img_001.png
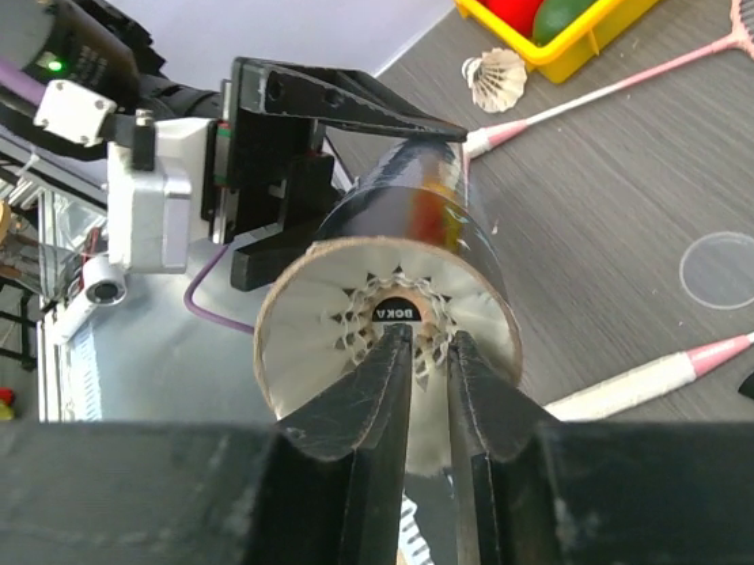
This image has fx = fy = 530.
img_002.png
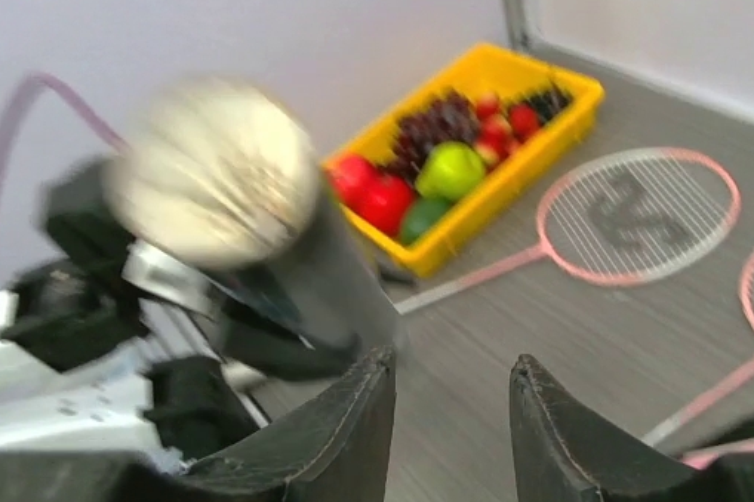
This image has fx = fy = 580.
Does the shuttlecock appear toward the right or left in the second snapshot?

left

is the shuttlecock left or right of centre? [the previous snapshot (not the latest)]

right

